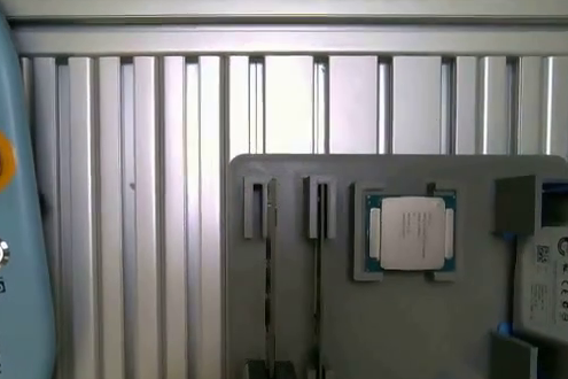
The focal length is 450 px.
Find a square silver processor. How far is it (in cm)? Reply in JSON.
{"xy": [412, 227], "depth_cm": 25.9}
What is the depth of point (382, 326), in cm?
27.5
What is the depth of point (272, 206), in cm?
26.2
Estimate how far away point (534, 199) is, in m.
0.24
